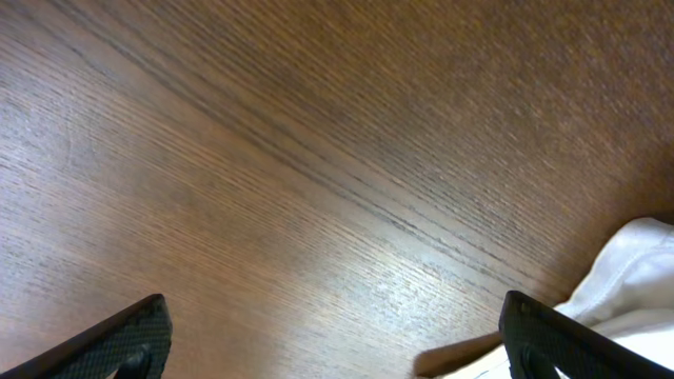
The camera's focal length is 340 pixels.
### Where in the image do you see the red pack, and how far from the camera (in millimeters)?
no red pack in view

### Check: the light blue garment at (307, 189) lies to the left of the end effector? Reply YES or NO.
can't see any light blue garment

